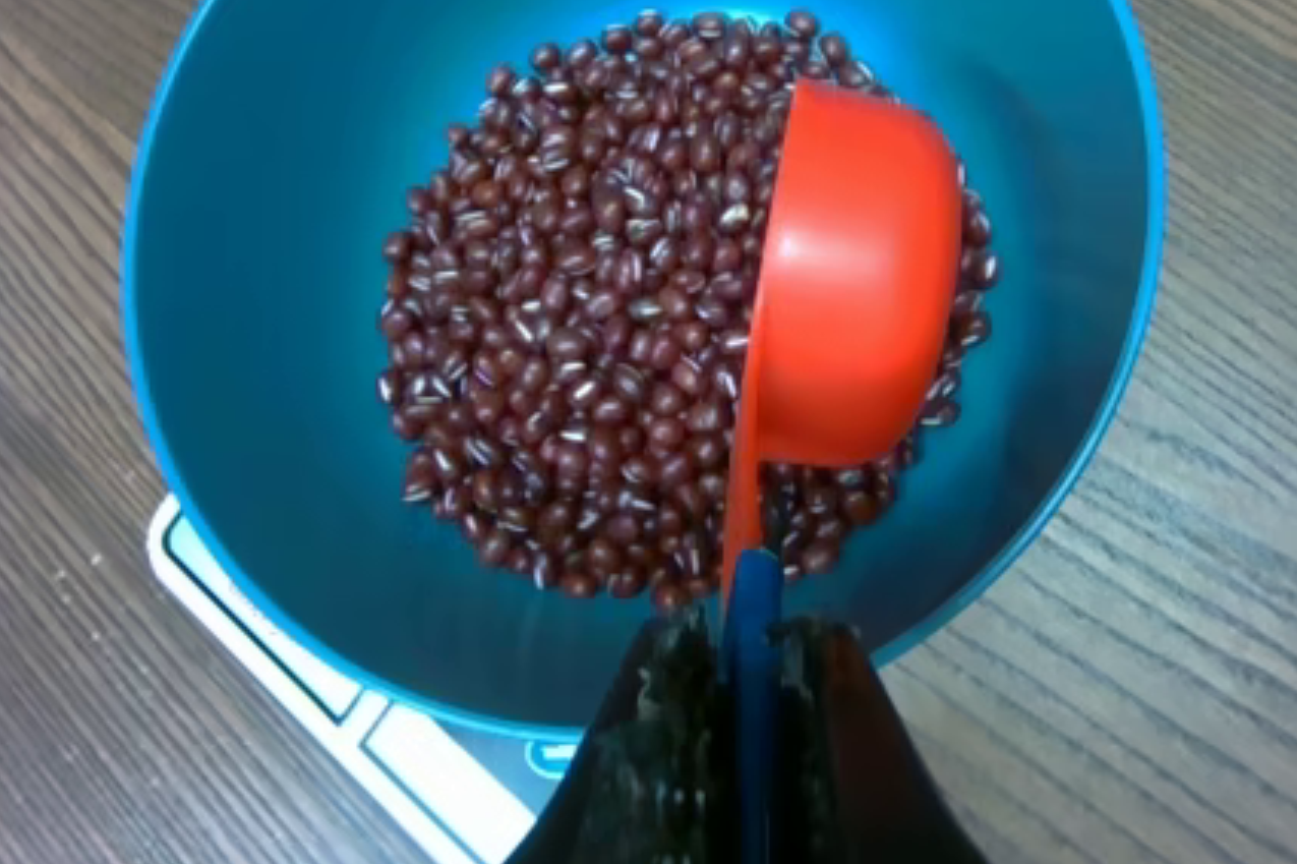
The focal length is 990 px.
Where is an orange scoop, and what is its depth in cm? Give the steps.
Location: (862, 239)
Edges: (751, 338), (935, 369)
Span in pixels = √((935 - 751)² + (369 - 338)²) = 187 px
Physical span ≈ 2.8 cm
Distance = focal length · physical span / span in pixels = 990 · 2.8 / 187 = 14.8 cm
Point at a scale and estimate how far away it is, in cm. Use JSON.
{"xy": [462, 780], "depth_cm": 22.2}
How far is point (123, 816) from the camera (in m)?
0.246
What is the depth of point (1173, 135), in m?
0.253
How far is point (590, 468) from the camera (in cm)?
19.0
